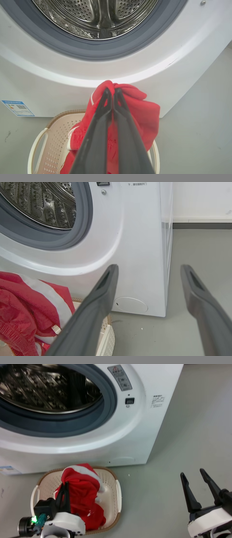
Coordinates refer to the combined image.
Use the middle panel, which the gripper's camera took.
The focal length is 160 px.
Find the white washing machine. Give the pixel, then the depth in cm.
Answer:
[135,242], 32.0 cm

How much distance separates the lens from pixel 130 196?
0.251 m

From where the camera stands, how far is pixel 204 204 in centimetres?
74.6

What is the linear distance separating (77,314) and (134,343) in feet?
1.684

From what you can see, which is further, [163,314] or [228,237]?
[228,237]

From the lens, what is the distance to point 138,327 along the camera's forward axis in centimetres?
56.5

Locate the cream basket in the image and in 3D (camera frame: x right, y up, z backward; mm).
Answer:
(106, 338), at (-22, -167, -400)

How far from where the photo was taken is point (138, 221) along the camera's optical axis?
0.920 ft

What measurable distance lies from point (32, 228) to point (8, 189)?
0.133m

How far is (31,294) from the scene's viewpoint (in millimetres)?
295

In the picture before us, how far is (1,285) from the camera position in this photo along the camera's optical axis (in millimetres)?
269

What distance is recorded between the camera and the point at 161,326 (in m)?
0.543

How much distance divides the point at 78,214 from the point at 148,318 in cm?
42.4

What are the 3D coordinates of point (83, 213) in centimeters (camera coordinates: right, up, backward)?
(-6.5, 11.3, -33.1)

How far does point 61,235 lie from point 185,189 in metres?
0.644

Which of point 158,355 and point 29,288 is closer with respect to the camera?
point 29,288

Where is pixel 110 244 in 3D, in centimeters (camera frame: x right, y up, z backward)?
(-1.3, 5.8, -36.8)

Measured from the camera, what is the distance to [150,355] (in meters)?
0.493

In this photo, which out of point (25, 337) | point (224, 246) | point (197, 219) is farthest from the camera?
point (197, 219)
